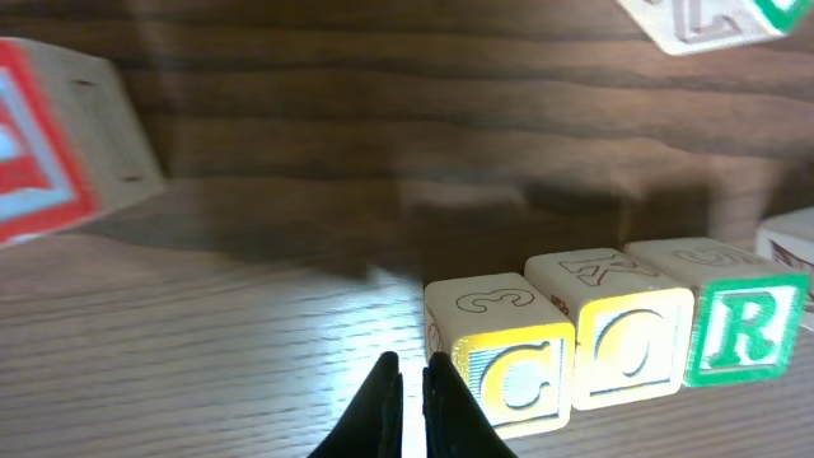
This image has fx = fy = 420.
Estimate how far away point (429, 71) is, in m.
0.10
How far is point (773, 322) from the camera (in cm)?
10.3
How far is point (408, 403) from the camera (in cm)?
12.8
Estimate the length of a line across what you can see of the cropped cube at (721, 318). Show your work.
Real size ≈ 3.9 cm
Edge pixels: (715, 241), (726, 383)
Size in pixels = √((726 − 715)² + (383 − 241)²) = 142 px
